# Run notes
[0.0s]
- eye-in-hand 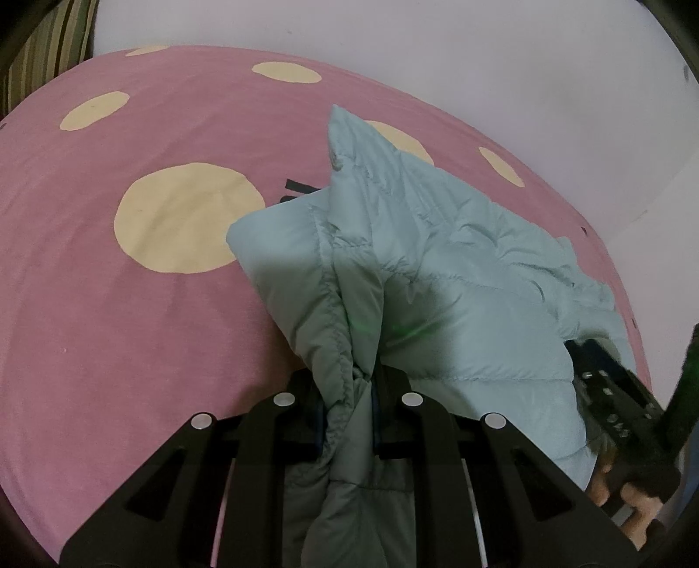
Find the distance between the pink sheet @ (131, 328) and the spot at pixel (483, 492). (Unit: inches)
The distance from the pink sheet @ (131, 328) to the spot at pixel (483, 492) is 6.4 inches.
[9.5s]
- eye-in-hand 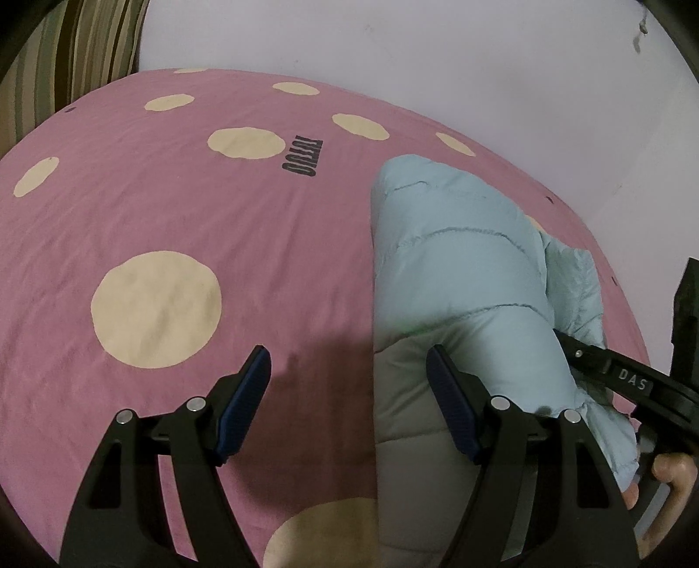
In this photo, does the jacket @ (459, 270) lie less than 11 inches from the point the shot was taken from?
Yes
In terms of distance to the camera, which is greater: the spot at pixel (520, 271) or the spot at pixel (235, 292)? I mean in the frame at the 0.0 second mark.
Between the spot at pixel (235, 292) and the spot at pixel (520, 271), the one that lies farther from the camera is the spot at pixel (520, 271).
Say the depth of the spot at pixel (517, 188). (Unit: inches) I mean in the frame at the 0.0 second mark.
From the lens, the spot at pixel (517, 188) is about 16.2 inches away.
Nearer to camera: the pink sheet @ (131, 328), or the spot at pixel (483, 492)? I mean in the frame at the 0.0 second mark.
Of the pink sheet @ (131, 328) and the spot at pixel (483, 492), the lower depth value goes to the spot at pixel (483, 492).
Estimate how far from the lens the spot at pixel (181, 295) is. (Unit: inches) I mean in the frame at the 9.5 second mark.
The spot at pixel (181, 295) is at a depth of 6.2 inches.
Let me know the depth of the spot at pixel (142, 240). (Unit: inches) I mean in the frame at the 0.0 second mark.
Relative to the camera, the spot at pixel (142, 240) sits at a depth of 5.0 inches.
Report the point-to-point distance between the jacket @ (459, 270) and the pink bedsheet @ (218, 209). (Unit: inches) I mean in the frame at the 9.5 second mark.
The 3D distance between the jacket @ (459, 270) and the pink bedsheet @ (218, 209) comes to 8.0 inches.
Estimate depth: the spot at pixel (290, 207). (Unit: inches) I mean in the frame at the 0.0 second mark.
Judging by eye, the spot at pixel (290, 207) is 5.0 inches from the camera.
